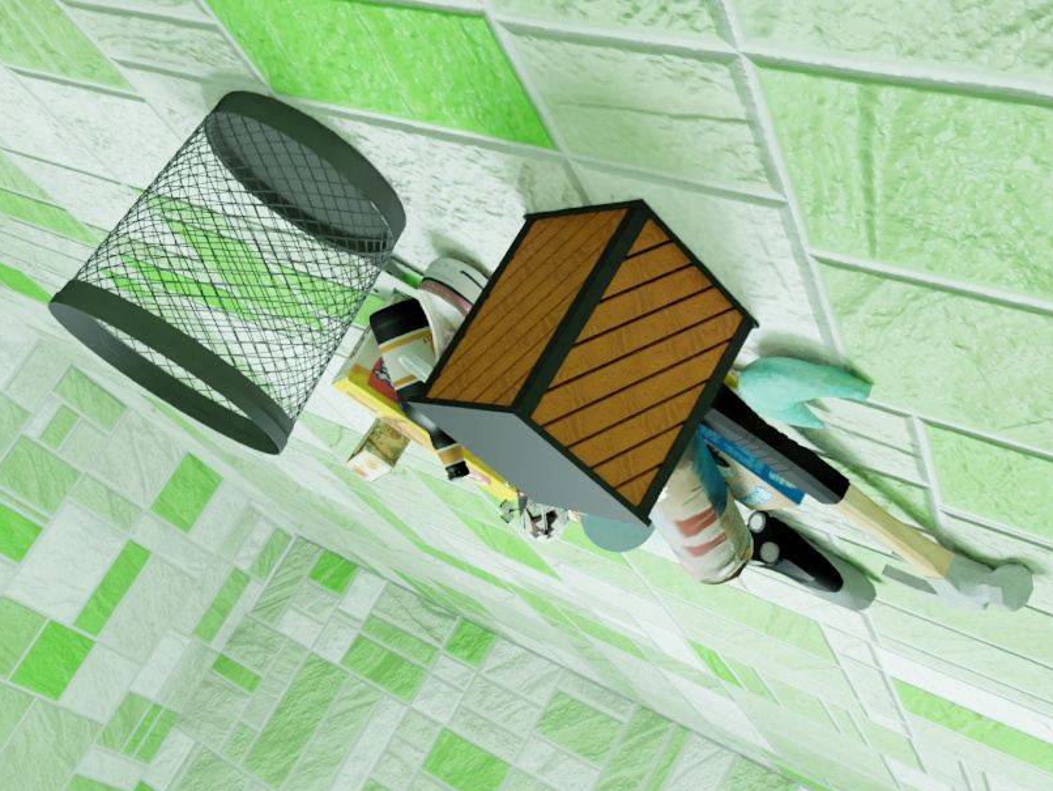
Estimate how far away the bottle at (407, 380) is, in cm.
118.9
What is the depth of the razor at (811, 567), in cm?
123.1
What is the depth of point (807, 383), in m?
0.882
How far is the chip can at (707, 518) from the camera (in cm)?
107.6
